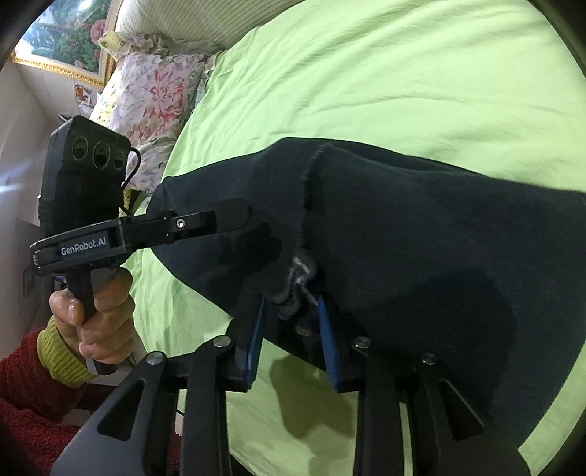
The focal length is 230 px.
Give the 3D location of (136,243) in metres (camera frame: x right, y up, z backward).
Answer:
(-0.083, -0.001, -0.099)

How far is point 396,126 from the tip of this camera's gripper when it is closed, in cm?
14.2

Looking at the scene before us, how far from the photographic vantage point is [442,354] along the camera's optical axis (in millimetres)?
85

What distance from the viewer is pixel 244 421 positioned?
170 millimetres

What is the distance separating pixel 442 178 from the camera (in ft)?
0.308

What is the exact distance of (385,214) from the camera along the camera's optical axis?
4.23 inches

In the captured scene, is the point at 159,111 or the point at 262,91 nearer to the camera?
the point at 262,91

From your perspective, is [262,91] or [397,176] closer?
[397,176]

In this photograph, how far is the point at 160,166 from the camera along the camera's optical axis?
42.6 centimetres

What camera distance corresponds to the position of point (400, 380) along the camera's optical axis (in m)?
0.061

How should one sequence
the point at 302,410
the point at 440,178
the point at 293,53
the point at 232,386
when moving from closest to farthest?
the point at 232,386
the point at 440,178
the point at 302,410
the point at 293,53

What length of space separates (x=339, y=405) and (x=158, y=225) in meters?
0.166

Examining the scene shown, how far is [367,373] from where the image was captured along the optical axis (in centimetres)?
6.1

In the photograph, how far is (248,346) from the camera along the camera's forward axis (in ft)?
0.250

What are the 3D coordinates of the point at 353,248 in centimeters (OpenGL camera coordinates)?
(3.3, -0.4, -11.9)

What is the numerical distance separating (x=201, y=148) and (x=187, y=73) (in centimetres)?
24.0

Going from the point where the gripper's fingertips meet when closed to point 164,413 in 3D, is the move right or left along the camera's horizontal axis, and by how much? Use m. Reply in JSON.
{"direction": "left", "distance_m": 0.040}

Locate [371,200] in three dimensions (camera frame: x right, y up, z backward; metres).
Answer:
(0.041, 0.021, -0.111)

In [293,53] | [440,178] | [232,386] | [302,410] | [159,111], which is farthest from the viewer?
[159,111]

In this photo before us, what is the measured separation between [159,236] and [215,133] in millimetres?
273

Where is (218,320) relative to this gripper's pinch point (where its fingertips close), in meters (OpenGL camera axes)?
(-0.083, -0.050, -0.101)

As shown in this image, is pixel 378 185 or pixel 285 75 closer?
pixel 378 185

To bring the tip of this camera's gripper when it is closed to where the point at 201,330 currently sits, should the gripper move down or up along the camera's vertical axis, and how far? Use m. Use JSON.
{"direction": "down", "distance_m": 0.072}

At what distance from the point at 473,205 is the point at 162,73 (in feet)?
1.926

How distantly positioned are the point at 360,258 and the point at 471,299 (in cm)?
6.3

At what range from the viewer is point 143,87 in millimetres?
336

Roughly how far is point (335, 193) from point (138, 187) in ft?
1.602
